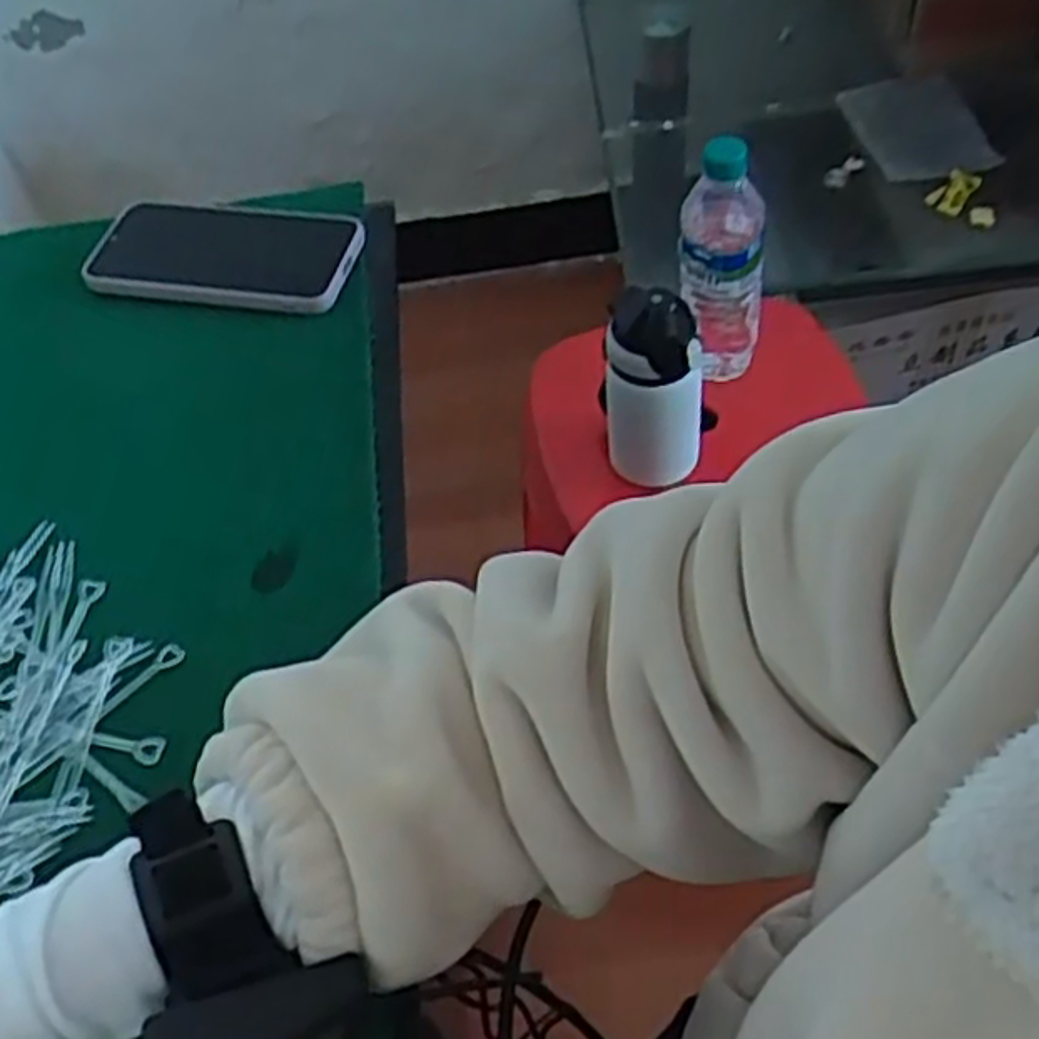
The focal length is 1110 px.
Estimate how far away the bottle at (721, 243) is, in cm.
90.2
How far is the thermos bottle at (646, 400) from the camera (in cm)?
87.3
